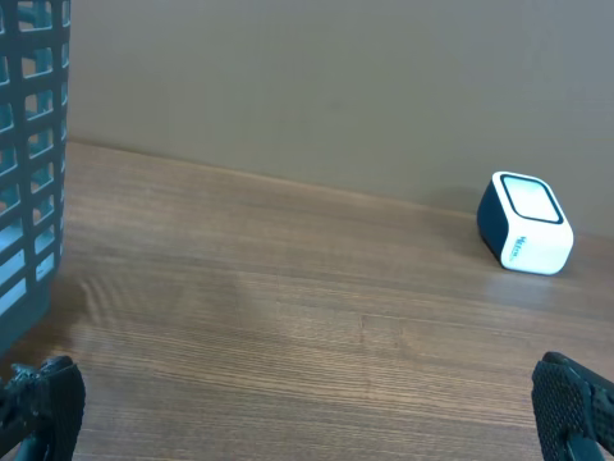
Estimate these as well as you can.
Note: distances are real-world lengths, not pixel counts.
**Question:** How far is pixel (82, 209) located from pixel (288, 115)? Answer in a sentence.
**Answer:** That's roughly 11.3 in.

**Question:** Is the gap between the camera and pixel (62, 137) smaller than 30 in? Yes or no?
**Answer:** Yes.

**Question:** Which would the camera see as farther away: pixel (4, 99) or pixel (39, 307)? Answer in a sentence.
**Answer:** The farther one is pixel (39, 307).

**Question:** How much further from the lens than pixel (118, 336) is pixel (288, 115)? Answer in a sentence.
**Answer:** Pixel (288, 115) is farther by 10.4 in.

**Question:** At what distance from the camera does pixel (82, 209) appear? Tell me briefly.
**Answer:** About 18.2 in.

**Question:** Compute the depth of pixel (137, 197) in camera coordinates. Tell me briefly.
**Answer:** About 19.8 in from the camera.

